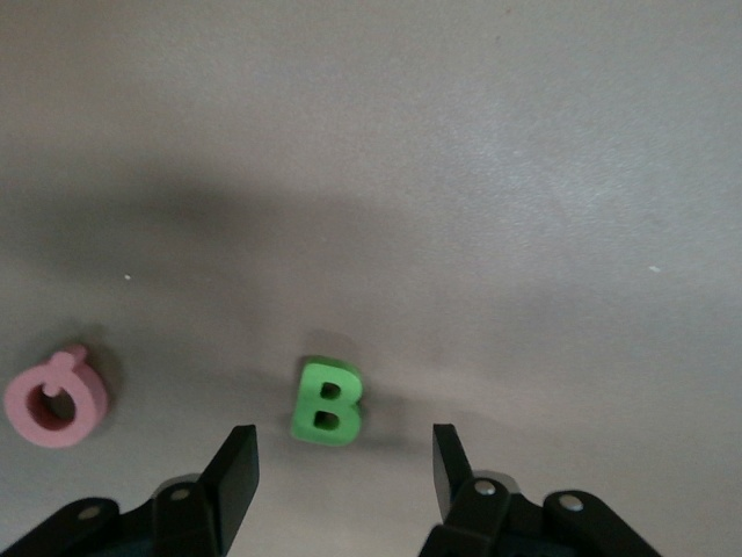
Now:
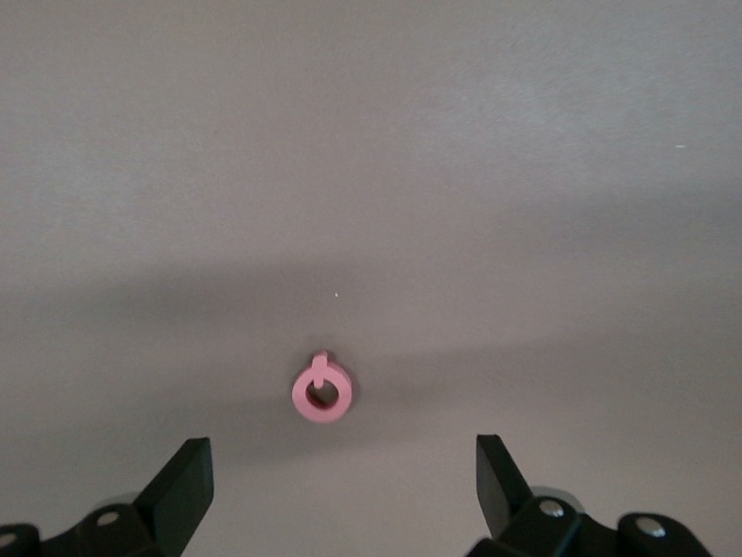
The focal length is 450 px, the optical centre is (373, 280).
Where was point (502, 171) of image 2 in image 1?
[413, 204]
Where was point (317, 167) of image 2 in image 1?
[157, 89]
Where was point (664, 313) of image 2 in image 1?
[548, 472]
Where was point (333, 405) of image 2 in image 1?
[64, 427]
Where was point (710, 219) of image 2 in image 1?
[648, 377]
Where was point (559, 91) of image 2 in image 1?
[529, 129]
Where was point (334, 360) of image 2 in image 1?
[96, 364]
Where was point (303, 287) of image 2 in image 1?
[80, 249]
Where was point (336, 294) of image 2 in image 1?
[125, 278]
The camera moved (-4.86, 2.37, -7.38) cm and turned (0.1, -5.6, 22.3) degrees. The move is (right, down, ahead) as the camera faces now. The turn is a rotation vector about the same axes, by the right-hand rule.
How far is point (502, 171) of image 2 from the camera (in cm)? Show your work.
Same point in image 1: (413, 204)
Lens distortion: small
Corrected for the turn = (413, 204) rotated by (-0.1, 5.6, -22.3) degrees = (424, 186)
Shift in x = 424 − 502 = -78 px
Pixels from centre = 424 − 373 = 51 px
Depth = (focal length × move right − pixels from centre × move ahead) / shift = (450 × (-4.86) − 51 × (-7.38)) / (-78) = (-2187 − (-376.38)) / (-78) = -1810.62 / (-78) = 23.2 cm
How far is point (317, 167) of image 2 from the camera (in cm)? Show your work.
Same point in image 1: (157, 89)
Lens distortion: small
Corrected for the turn = (157, 89) rotated by (-0.1, 5.6, -22.3) degrees = (156, 182)
Shift in x = 156 − 317 = -161 px
Pixels from centre = 156 − 373 = -217 px
Depth = (focal length × move right − pixels from centre × move ahead) / shift = (450 × (-4.86) − (-217) × (-7.38)) / (-161) = (-2187 − 1601.46) / (-161) = -3788.46 / (-161) = 23.5 cm
